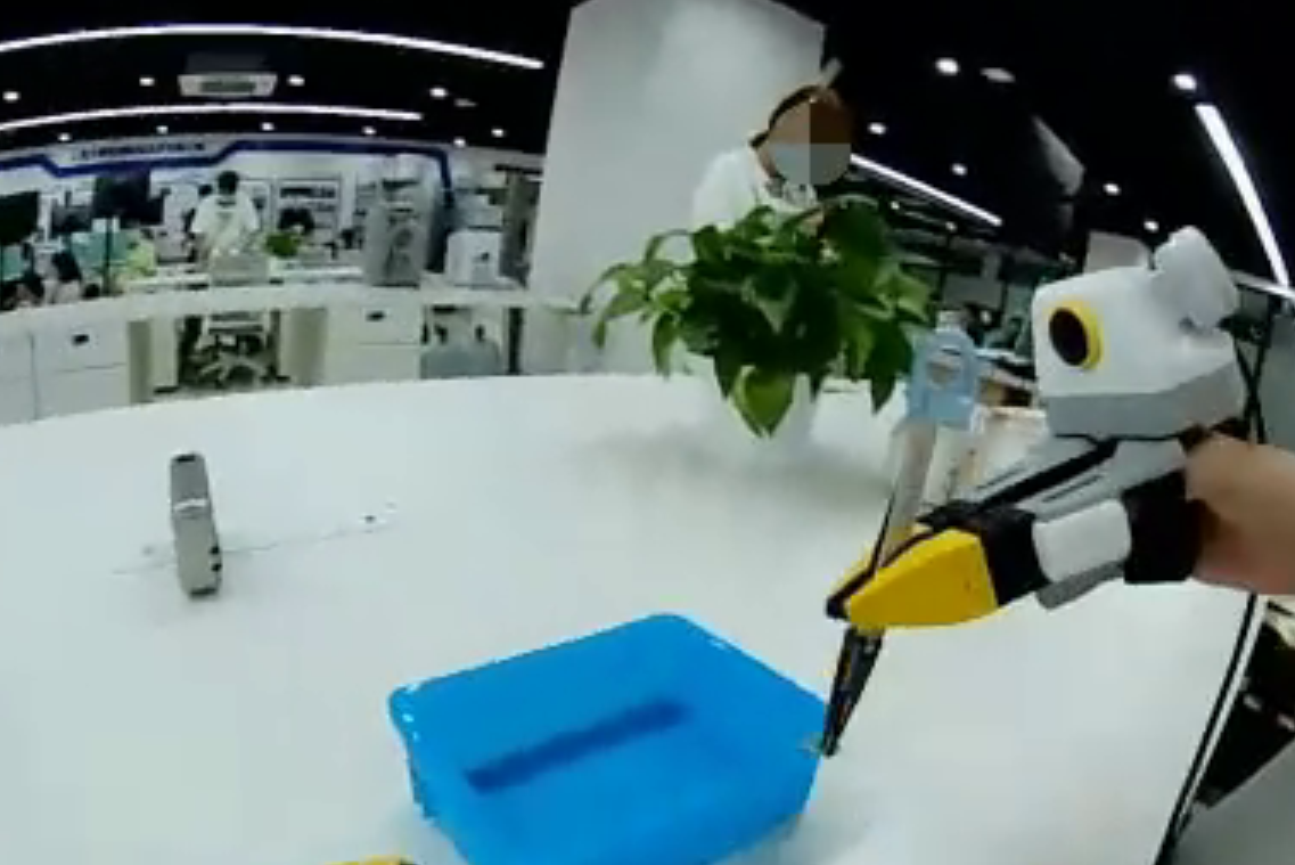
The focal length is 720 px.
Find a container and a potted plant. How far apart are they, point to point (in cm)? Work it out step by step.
Container: pixel (592, 767), depth ≈ 32.6 cm
Potted plant: pixel (797, 302), depth ≈ 71.1 cm
Offset across the image ≈ 36.9 cm
Depth offset = 71.1 − 32.6 = 38.5 cm
Straight-line distance = √(offset across the image² + depth offset²) = √(36.9² + 38.5²) = 53.3 cm
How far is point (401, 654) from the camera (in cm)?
38.6
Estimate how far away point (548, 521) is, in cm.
60.7
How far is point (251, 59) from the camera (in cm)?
342.1
